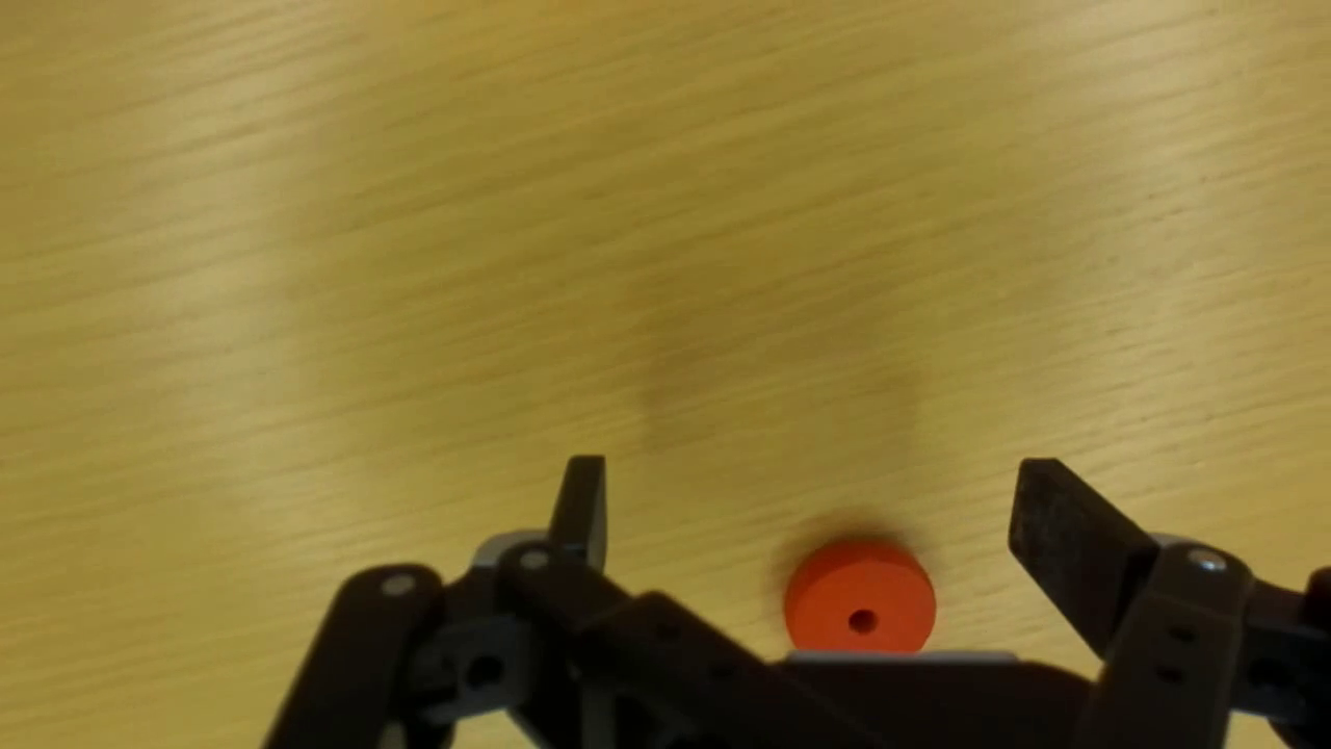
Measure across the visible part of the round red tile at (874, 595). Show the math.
Actual span ≈ 3.6 cm
Edges: (786, 594), (934, 597)
Apparent span = sqrt((934 - 786)^2 + (597 - 594)^2) = 148 px
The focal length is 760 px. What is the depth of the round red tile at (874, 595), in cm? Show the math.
Distance from the camera = focal length * actual span / apparent span = 760 * 3.6 / 148 = 18.5 cm
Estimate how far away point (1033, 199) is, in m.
0.17
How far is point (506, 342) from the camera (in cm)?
17.4
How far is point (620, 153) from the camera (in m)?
0.16
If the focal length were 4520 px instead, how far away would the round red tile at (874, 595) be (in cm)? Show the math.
Distance from the camera = focal length * actual span / apparent span = 4520 * 3.6 / 148 = 109.9 cm
